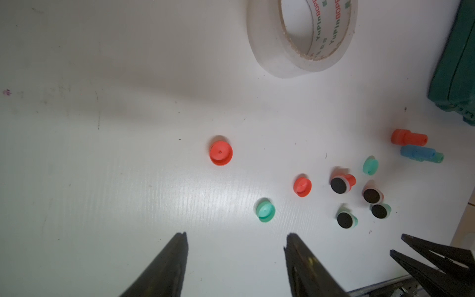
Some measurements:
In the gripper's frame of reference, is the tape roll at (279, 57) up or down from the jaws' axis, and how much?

up 8.9 centimetres

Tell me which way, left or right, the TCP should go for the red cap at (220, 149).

left

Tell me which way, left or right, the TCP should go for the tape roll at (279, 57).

right

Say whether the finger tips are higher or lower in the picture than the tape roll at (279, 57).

lower

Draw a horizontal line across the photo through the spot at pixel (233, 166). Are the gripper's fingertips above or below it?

below

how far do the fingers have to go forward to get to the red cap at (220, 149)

about 10.4 centimetres

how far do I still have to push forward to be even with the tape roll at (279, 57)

about 11.0 centimetres

